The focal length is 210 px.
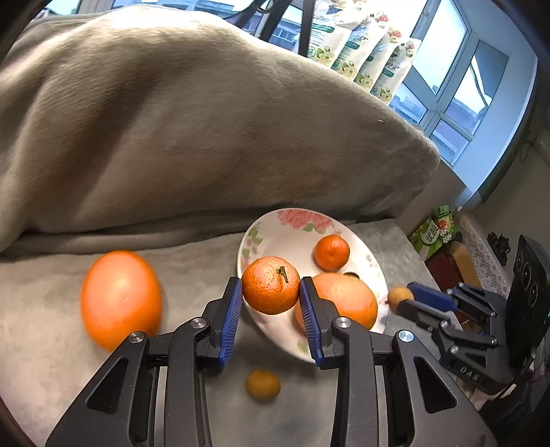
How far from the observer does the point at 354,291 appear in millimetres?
143

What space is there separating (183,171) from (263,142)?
64mm

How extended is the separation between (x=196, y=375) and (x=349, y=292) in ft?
0.398

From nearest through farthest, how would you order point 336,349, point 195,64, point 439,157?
point 336,349, point 195,64, point 439,157

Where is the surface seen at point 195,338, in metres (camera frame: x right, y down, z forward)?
(-0.029, 0.042, 0.069)

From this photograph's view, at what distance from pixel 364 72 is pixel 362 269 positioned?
0.385m

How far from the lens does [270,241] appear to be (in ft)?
0.728

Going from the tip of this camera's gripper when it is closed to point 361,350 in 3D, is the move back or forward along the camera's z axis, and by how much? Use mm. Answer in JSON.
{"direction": "back", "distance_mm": 70}

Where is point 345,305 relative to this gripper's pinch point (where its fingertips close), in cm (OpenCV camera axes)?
(5.3, 2.0, 0.7)

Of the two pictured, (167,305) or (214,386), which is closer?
(214,386)

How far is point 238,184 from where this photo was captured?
0.177 metres

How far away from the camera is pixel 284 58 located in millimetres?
115

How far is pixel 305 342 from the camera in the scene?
15.7cm

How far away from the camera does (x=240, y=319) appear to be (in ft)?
0.562

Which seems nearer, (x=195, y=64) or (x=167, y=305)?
(x=195, y=64)

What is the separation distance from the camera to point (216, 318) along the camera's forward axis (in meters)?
0.081

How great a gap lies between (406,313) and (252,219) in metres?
0.188

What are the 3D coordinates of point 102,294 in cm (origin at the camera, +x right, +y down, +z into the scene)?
(-10.1, 4.0, 9.2)

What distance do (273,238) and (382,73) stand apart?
443mm

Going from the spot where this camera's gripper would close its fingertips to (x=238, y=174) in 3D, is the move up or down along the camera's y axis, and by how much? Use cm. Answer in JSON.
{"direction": "up", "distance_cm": 7.8}

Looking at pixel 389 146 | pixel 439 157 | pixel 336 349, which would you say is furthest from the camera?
pixel 439 157

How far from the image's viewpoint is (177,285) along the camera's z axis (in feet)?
0.559

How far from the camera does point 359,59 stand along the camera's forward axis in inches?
10.82

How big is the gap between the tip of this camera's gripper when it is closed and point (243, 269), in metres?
0.051

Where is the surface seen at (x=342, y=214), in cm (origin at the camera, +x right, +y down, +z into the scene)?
(11.1, -2.2, 31.2)

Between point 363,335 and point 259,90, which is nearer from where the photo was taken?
point 363,335

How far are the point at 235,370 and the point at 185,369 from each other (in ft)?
0.363
